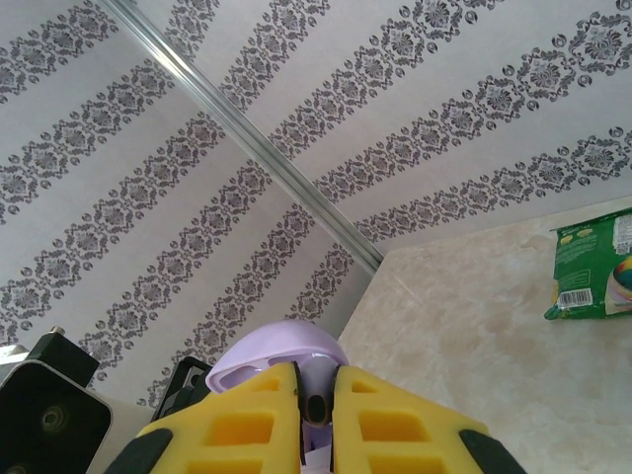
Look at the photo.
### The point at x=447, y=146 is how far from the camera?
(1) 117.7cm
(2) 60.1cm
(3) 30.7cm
2

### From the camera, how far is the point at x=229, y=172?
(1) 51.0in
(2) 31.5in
2

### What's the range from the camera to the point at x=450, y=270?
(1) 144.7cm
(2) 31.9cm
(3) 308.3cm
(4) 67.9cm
4

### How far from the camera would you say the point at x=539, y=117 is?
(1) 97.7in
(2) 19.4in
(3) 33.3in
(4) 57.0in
2

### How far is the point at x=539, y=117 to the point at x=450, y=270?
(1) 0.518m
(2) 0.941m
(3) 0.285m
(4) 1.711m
3

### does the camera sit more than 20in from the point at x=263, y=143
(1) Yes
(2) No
1

